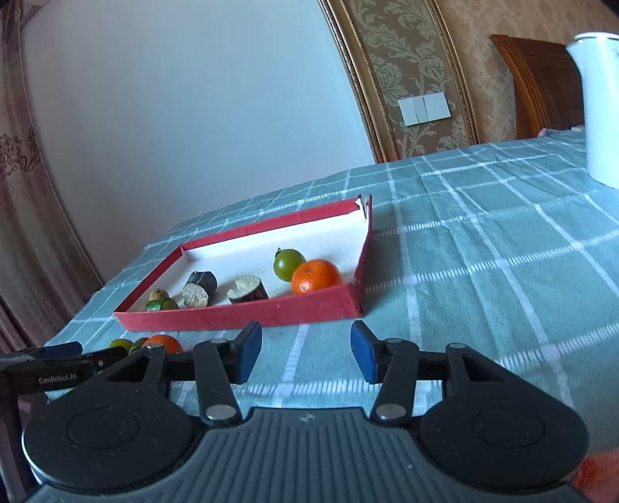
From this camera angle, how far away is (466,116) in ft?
2.62

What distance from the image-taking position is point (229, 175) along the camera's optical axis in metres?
0.94

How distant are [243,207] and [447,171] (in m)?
0.49

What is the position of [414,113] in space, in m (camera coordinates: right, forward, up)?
(0.343, 0.797, 0.464)

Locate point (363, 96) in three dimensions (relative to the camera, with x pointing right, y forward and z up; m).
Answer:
(0.173, 0.768, 0.488)

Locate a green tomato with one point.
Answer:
[288, 264]

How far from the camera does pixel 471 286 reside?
20.9 cm

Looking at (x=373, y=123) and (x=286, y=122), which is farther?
(x=286, y=122)

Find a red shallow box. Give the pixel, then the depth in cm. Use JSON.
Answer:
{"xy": [240, 315], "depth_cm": 25.0}

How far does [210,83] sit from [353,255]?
2.777 feet

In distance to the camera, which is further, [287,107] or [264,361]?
[287,107]

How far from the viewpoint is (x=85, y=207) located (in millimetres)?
941

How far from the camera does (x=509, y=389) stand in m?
0.06

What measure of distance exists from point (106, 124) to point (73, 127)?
189mm

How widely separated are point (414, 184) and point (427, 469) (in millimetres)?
478

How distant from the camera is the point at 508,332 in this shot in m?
0.15

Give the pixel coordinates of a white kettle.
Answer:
(598, 105)

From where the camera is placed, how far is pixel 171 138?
0.88 meters

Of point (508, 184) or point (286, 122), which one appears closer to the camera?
point (508, 184)

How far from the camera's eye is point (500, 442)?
0.130 feet
